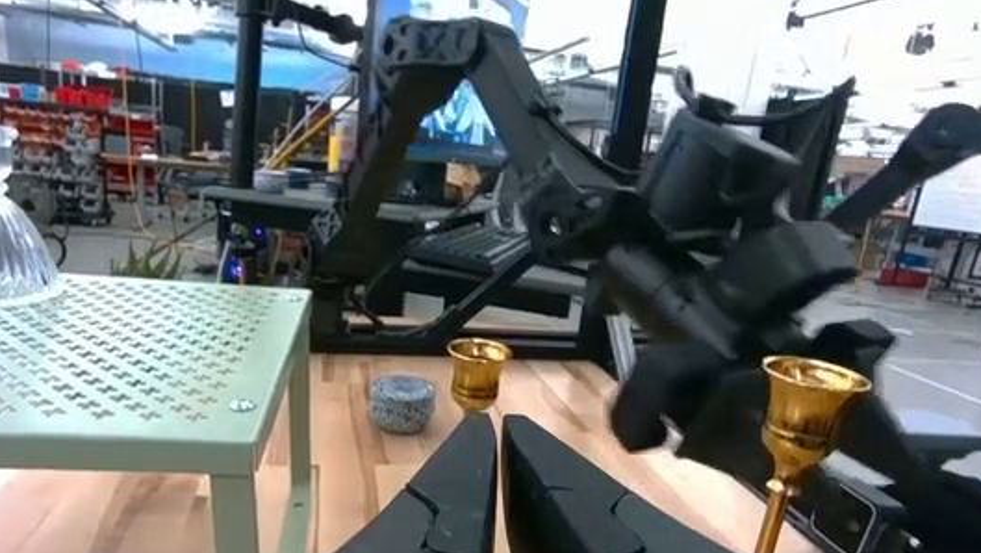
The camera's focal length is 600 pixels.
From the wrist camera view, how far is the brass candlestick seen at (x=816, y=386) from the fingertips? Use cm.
approx. 13.6 centimeters
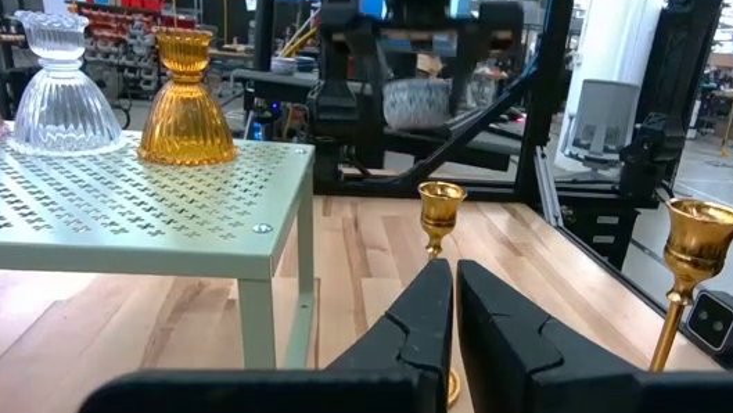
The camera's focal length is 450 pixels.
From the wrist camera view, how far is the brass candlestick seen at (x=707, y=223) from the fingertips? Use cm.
approx. 13.3 centimeters
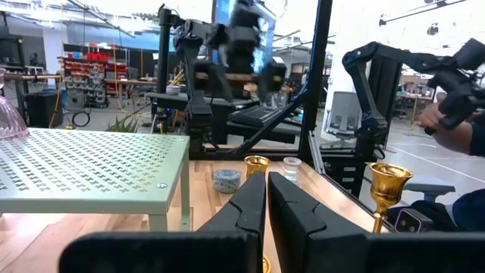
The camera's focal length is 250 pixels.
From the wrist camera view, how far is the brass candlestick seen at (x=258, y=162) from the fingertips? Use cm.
approx. 18.7 centimeters
